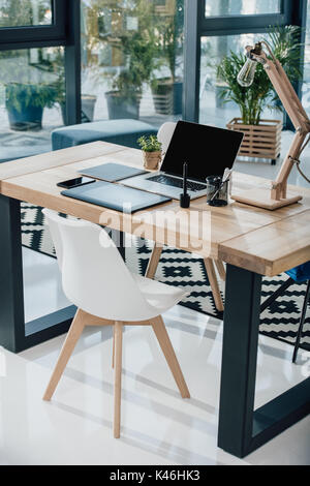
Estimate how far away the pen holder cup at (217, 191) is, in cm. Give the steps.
Edge pixels: (217, 176), (217, 206)
True size across the line of sight ≈ 11.6 cm
Apparent size = 206 - 176 = 30 px
Focal length ≈ 750 px
Depth = focal length * true size / apparent size = 750 * 11.6 / 30 = 290.0 cm
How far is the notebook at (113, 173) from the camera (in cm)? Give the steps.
Edge pixels: (79, 172), (147, 172)
True size across the line of sight ≈ 29.4 cm
Apparent size = 147 - 79 = 68 px
Depth = focal length * true size / apparent size = 750 * 29.4 / 68 = 324.3 cm
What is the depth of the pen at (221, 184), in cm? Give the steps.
Edge pixels: (227, 168), (227, 201)
True size across the line of sight ≈ 12.8 cm
Apparent size = 201 - 168 = 33 px
Depth = focal length * true size / apparent size = 750 * 12.8 / 33 = 290.9 cm
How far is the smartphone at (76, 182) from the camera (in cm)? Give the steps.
Edge pixels: (58, 187), (91, 177)
True size across the line of sight ≈ 14.4 cm
Apparent size = sqrt((91 - 58)^2 + (187 - 177)^2) = 34 px
Depth = focal length * true size / apparent size = 750 * 14.4 / 34 = 317.6 cm
